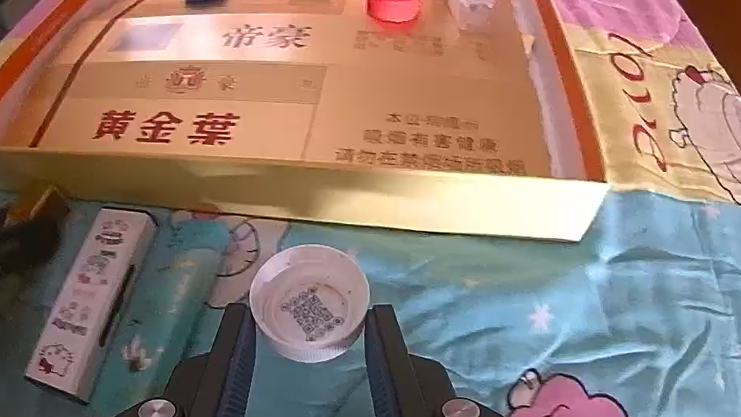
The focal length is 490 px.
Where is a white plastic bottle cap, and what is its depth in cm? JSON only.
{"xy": [310, 303], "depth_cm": 12.4}
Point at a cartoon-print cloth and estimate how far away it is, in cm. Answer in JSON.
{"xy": [599, 284], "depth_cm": 14.9}
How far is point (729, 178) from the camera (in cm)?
16.9
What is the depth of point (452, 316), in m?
0.150
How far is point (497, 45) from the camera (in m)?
0.236
